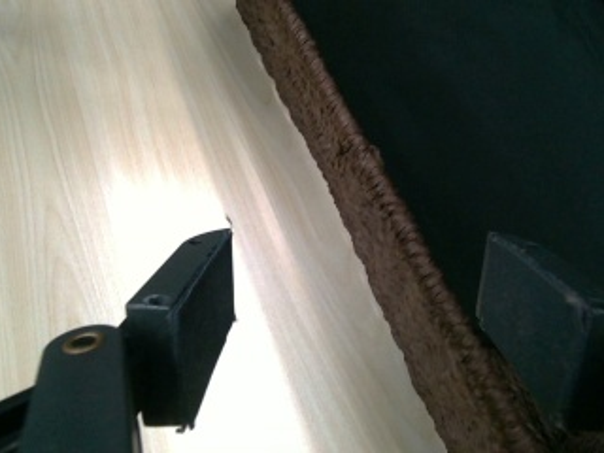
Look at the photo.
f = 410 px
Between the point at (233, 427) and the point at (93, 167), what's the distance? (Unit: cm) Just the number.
19.9
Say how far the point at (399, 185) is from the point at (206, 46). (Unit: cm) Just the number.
19.9
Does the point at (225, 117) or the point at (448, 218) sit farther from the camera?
point at (225, 117)
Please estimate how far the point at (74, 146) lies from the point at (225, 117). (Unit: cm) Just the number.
11.1
